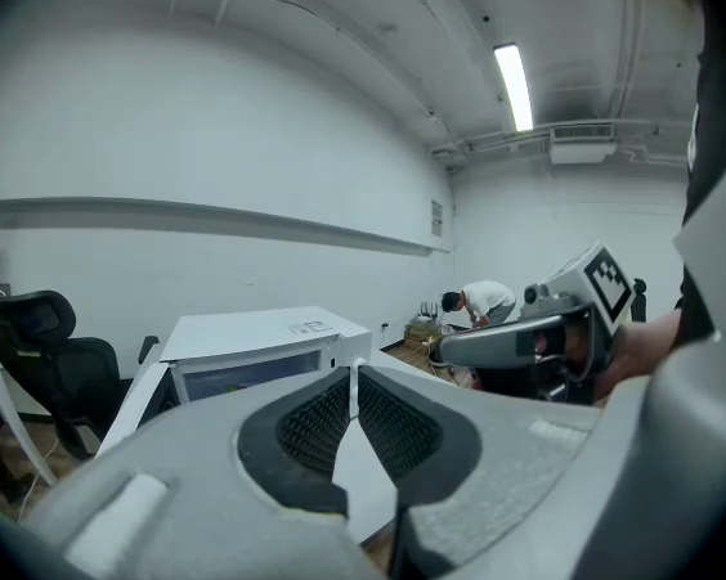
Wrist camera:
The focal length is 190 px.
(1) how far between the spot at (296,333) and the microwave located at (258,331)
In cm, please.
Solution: around 9.1 cm
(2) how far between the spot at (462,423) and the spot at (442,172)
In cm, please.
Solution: around 388.1 cm
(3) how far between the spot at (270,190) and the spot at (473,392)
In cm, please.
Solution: around 146.8 cm
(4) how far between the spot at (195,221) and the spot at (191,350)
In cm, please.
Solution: around 115.4 cm
